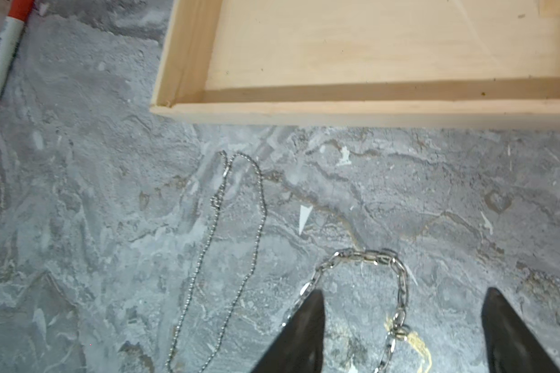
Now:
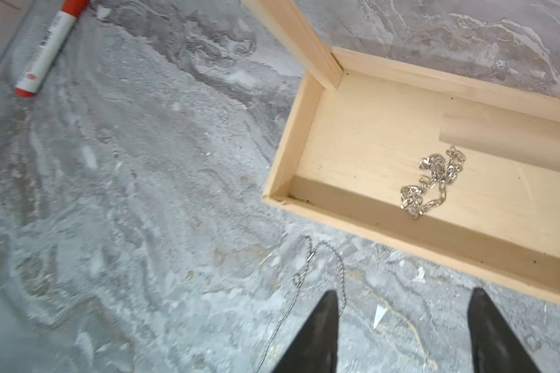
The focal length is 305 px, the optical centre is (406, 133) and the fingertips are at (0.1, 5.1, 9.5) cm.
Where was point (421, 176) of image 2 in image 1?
[332, 42]
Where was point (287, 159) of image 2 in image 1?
[178, 65]
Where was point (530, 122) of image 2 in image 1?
out of view
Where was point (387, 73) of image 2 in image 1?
out of view
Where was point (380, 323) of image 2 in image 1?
[306, 226]
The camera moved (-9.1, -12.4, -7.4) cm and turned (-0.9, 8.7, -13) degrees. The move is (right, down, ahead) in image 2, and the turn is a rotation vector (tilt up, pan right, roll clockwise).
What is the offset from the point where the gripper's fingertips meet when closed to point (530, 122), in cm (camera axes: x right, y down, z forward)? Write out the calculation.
Match in image 1: out of view, so can't triangulate
Depth ≈ 29.9 cm
Right of the camera = (x − centre x) × depth / focal length = (530 − 406) × 29.9 / 305 = 12.2 cm
Down from the camera = (y − centre y) × depth / focal length = (122 − 133) × 29.9 / 305 = -1.1 cm
Offset = (right, down, depth) − fingertips = (12.2, -1.1, 29.9) − (0.1, 5.1, 9.5) = (12.1, -6.2, 20.4) cm
Between the fingers? no
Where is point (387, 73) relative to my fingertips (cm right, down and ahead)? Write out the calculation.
Match in image 1: out of view, so can't triangulate
Depth ≈ 31.4 cm
Right of the camera ≈ -2.0 cm
Down from the camera ≈ -5.8 cm
Offset = (right, down, depth) − fingertips = (-2.0, -5.8, 31.4) − (0.1, 5.1, 9.5) = (-2.1, -10.9, 21.9) cm
Between the fingers? no
